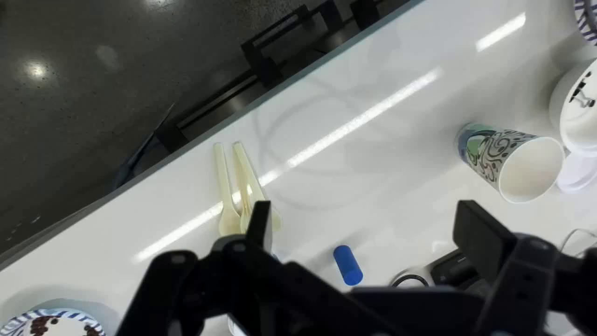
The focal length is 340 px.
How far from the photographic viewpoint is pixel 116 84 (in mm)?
1186

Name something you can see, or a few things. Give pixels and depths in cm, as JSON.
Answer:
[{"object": "open patterned cup", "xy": [532, 170], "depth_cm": 45.2}, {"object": "lid", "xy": [577, 171], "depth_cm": 56.6}]

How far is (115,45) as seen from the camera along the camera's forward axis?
1135 millimetres

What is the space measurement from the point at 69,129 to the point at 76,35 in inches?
12.74

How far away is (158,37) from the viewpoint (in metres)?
1.147

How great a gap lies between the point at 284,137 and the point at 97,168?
43.68 inches

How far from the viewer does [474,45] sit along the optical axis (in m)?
0.451

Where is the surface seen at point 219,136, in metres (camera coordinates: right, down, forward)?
(-0.104, -0.043, 0.443)

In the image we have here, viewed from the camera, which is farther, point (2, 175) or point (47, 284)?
point (2, 175)

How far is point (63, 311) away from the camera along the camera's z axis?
48.8 centimetres

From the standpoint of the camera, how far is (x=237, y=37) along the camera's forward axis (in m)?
1.183

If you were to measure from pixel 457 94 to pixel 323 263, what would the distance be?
1.057 ft

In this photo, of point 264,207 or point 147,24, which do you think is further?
point 147,24

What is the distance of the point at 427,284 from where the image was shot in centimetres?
59.5

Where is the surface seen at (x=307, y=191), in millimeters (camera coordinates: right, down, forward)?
(11, 32, 496)

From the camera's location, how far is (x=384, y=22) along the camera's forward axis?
430mm

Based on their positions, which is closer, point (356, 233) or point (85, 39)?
point (356, 233)

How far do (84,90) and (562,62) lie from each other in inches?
51.72
